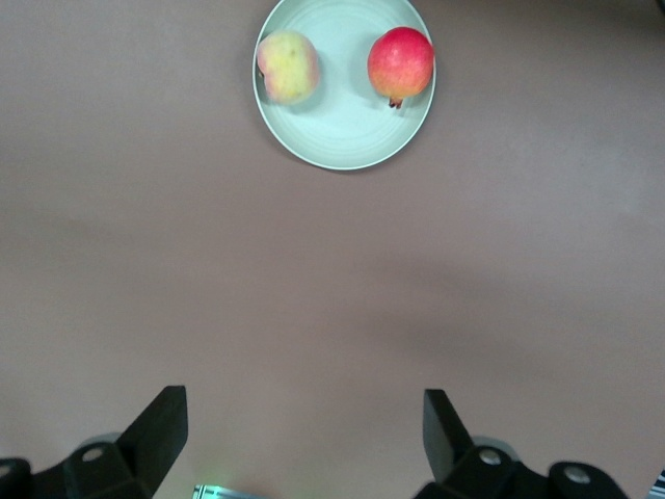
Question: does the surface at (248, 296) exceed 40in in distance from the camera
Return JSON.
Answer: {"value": false}

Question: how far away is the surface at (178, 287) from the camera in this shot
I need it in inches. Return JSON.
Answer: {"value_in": 22.9}

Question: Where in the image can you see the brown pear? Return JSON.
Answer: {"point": null}

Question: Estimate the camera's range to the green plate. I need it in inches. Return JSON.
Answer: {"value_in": 21.0}

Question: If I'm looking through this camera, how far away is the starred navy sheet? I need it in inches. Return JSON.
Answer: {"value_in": null}

